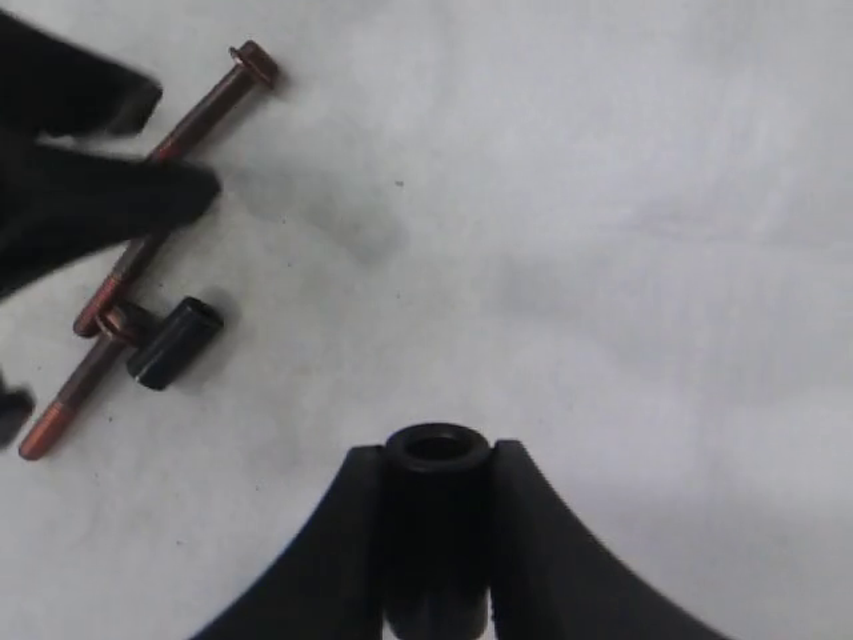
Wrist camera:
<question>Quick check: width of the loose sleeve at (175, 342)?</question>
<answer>The span of the loose sleeve at (175, 342) from edge to edge is 0.017 meters.</answer>
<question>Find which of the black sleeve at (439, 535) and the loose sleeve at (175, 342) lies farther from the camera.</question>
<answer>Seen from the camera, of the black sleeve at (439, 535) and the loose sleeve at (175, 342) the further one is the loose sleeve.</answer>
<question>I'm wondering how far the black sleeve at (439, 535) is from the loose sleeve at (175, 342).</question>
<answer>The loose sleeve at (175, 342) and the black sleeve at (439, 535) are 0.168 meters apart.</answer>
